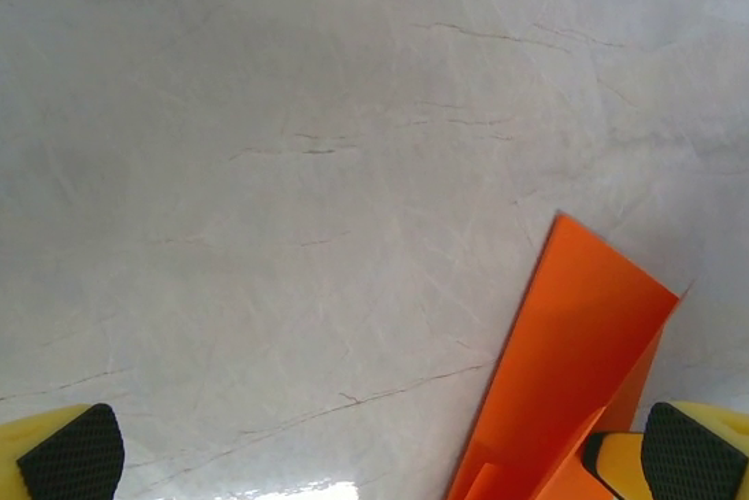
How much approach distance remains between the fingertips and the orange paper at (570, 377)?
About 10.2 cm.

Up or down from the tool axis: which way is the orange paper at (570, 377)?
Down.

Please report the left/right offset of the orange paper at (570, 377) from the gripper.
Right: 7.9 cm.

